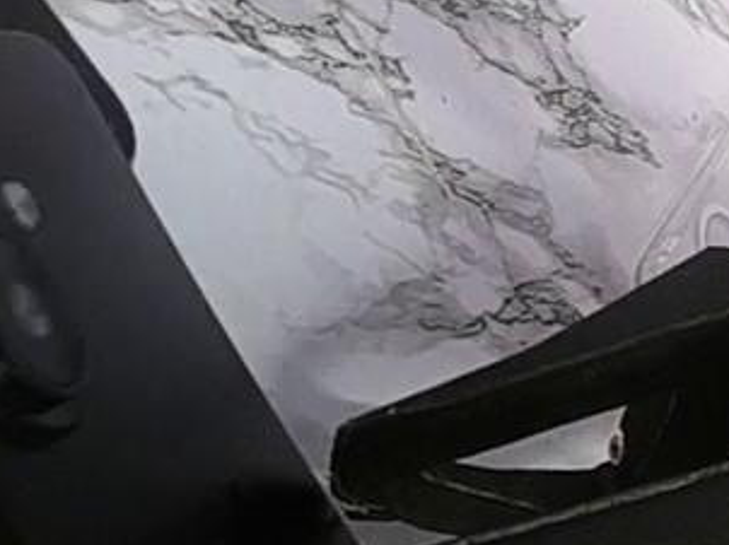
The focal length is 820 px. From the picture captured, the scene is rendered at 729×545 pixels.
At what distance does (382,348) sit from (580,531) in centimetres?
7.3

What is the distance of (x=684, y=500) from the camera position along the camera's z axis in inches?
3.70

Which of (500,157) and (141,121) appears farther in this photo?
(500,157)

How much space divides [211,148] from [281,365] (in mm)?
42

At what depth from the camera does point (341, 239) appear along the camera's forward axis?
0.163 metres

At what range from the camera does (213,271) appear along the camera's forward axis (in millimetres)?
141

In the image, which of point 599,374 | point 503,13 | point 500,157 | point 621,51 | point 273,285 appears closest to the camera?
point 599,374

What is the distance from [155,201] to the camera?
0.450 feet

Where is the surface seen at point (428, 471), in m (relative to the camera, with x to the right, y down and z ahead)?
(0.010, 0.032, 0.130)

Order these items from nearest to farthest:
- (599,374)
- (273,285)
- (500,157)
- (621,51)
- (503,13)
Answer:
(599,374) < (273,285) < (500,157) < (503,13) < (621,51)

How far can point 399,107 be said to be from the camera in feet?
0.613

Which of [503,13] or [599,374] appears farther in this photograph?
[503,13]

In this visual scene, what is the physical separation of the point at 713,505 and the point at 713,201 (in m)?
0.232

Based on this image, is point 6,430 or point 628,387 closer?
point 6,430

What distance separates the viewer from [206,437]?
3.57 inches

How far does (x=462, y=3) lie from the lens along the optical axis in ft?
0.715

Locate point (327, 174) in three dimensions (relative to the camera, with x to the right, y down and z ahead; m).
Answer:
(-0.008, -0.020, 0.166)

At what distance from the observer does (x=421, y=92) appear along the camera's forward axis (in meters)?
0.194

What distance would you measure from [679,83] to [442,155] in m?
0.168

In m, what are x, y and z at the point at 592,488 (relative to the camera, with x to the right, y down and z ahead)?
(0.044, 0.042, 0.150)

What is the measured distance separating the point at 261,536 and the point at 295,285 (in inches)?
2.63

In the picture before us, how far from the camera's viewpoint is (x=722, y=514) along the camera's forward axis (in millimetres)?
90

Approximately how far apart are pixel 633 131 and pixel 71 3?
19.4 centimetres
